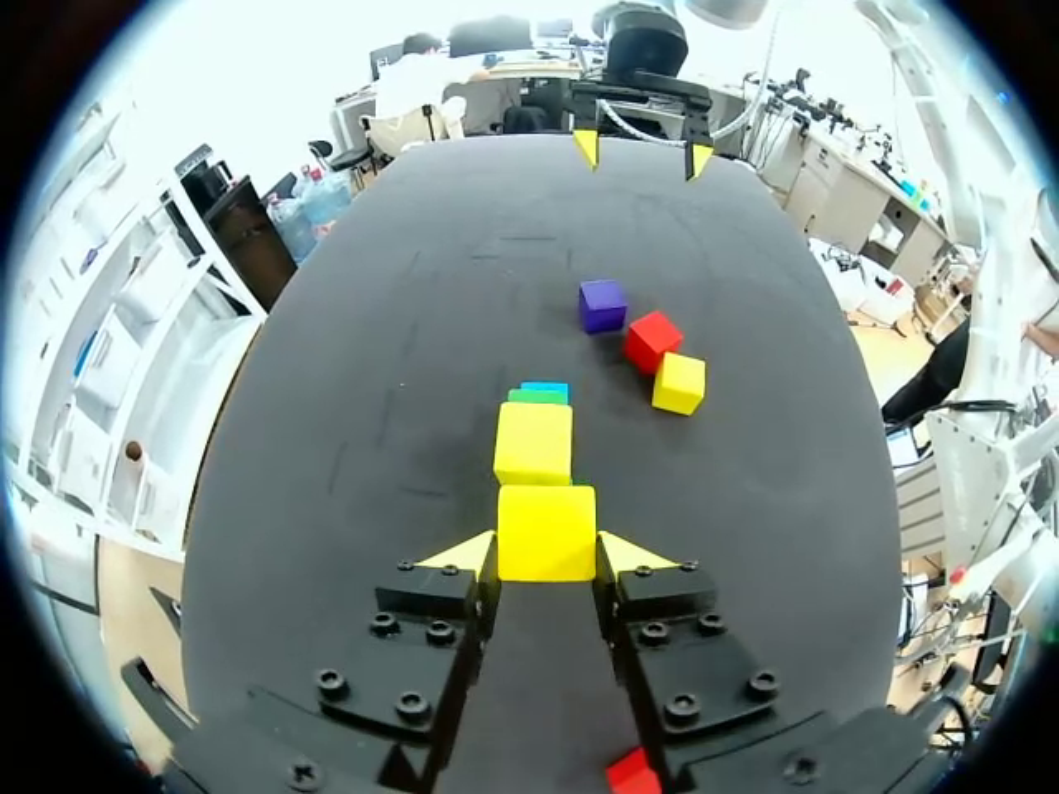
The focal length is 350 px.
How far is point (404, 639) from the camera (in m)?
0.060
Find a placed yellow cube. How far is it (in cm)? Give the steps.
Position in the image: (533, 440)
Edge pixels: (495, 443), (571, 443)
Apparent size = 571 - 495 = 76 px
Actual size ≈ 3.1 cm
Depth = focal length * actual size / apparent size = 350 * 3.1 / 76 = 14.3 cm
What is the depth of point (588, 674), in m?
0.163
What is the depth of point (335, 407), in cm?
25.0
